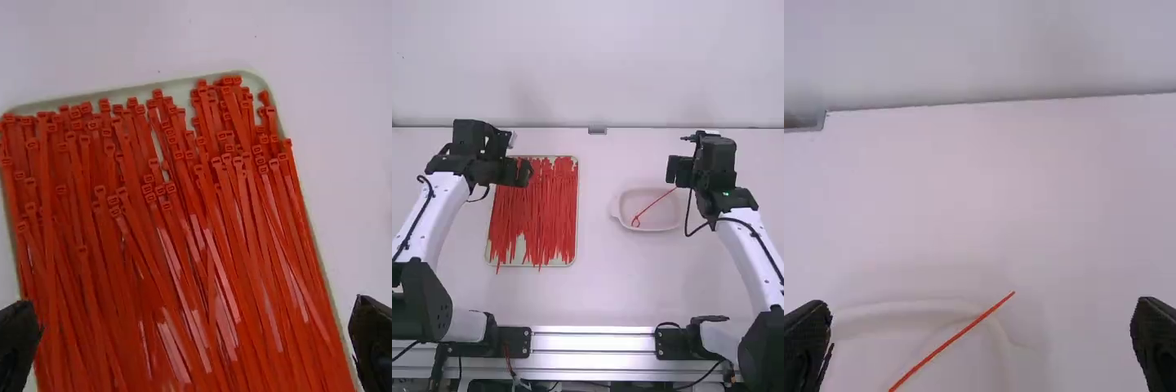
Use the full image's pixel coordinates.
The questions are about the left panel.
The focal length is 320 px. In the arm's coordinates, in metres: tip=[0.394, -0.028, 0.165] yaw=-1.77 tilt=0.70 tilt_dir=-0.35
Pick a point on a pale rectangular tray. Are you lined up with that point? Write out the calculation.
Pale rectangular tray: at (186, 84)
Going straight down, the gripper lands at: (167, 288)
Offset right in the image ≈ 0.015 m
Offset up in the image ≈ 0.193 m
Image right, in the arm's axes = (cos(yaw), sin(yaw)) = (cos(-1.77), sin(-1.77)) = (-0.198, -0.980)
Image up, in the arm's axes = (-sin(yaw), cos(yaw)) = (0.980, -0.198)
Move = offset right × image right + offset up × image up = 0.015 × (-0.198, -0.980) + 0.193 × (0.980, -0.198) = (0.186, -0.053) m
New position = tip + move = (0.394, -0.028) + (0.186, -0.053) = (0.580, -0.081) m
Length of the move = √(0.186² + (-0.053)²) = 0.193 m
Lined up (within 0.02 m)? 0.193 ≥ 0.02, so no
